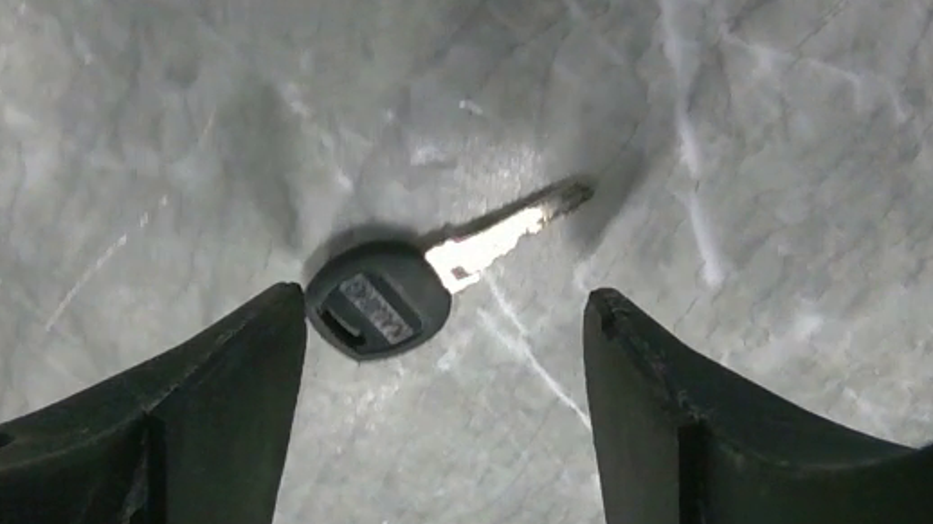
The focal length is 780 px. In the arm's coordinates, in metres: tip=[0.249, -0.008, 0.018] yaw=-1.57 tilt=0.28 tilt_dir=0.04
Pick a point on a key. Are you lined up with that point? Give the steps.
Key: at (384, 289)
Spot straight below the gripper: (448, 260)
Error right in the image ≈ -0.013 m
Error up in the image ≈ -0.003 m
Image right, in the arm's axes = (cos(yaw), sin(yaw)) = (cos(-1.57), sin(-1.57)) = (0.001, -1.000)
Image up, in the arm's axes = (-sin(yaw), cos(yaw)) = (1.000, 0.001)
Move = error right × image right + error up × image up = -0.013 × (0.001, -1.000) + (-0.003) × (1.000, 0.001) = (-0.003, 0.013) m
New position = tip + move = (0.249, -0.008) + (-0.003, 0.013) = (0.246, 0.005) m
Distance to move = √((-0.003)² + 0.013²) = 0.013 m
Lined up (within 0.02 m)? 0.013 < 0.02, so yes
